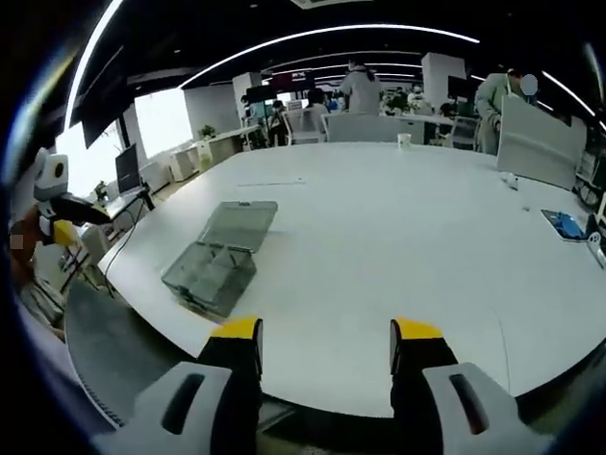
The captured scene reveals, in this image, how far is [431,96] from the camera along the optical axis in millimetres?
3303

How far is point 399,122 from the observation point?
98.0 cm

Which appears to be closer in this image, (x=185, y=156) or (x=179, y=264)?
(x=179, y=264)

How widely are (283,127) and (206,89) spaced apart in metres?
3.005

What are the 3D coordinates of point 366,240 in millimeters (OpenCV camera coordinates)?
(121, 26, 376)

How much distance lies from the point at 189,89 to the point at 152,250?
19.475ft

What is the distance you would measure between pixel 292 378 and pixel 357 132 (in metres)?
1.224

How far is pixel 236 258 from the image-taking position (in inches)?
12.80

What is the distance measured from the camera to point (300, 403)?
0.163m

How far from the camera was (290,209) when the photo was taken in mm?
530

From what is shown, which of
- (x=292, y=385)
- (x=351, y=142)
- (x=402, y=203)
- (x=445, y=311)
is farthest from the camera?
(x=351, y=142)

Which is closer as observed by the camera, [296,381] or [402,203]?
[296,381]

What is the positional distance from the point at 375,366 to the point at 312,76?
10.564 feet

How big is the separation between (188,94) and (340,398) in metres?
6.378

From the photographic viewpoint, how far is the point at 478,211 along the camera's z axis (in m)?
0.379

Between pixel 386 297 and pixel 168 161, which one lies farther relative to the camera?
pixel 168 161

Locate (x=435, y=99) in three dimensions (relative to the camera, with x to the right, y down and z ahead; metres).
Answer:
(3.011, -3.049, 3.273)

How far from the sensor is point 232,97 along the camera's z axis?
538.1 centimetres

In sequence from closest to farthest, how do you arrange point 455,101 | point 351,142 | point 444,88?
point 351,142 → point 455,101 → point 444,88

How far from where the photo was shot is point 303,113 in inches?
82.16

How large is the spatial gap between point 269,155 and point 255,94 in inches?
125.82

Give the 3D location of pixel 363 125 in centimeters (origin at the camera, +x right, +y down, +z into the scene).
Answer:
(35.0, -61.5, 106.7)

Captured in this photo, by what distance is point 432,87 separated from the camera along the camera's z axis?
3.194 m
